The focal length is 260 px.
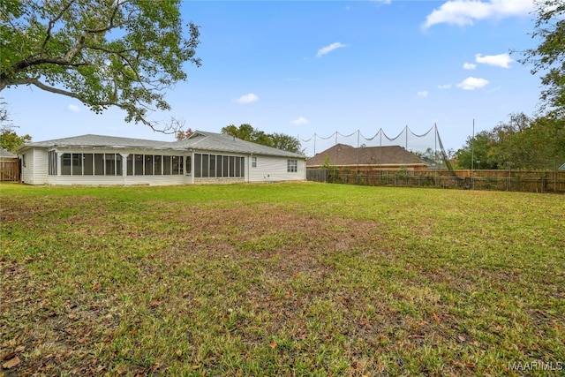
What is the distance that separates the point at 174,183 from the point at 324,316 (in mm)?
16397

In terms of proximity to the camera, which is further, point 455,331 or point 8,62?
point 8,62

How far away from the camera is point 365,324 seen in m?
2.26

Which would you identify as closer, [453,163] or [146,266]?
[146,266]

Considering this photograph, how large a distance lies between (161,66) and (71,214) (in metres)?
4.89

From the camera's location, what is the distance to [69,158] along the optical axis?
1432cm

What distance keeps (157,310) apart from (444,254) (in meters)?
3.92

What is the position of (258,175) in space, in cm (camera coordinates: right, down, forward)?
(-189, -103, 2058)

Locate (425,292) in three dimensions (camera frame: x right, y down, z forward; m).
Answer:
(1.52, 1.10, 2.80)

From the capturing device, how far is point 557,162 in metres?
15.0

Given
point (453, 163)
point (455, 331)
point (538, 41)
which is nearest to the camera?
point (455, 331)

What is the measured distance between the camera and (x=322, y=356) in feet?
6.15

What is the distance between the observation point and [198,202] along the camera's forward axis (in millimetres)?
9047

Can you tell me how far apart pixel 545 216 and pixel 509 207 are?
1655mm

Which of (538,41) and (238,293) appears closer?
(238,293)

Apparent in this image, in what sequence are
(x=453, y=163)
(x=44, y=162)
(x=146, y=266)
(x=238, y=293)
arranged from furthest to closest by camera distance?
1. (x=453, y=163)
2. (x=44, y=162)
3. (x=146, y=266)
4. (x=238, y=293)

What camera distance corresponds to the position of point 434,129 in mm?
20859

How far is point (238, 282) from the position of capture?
9.92 ft

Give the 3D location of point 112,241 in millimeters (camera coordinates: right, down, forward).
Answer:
(-2835, 884, 4418)

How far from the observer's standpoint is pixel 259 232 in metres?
5.21

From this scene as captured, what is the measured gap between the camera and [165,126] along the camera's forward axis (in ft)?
28.9

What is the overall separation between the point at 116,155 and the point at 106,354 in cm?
1599

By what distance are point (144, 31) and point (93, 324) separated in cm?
762
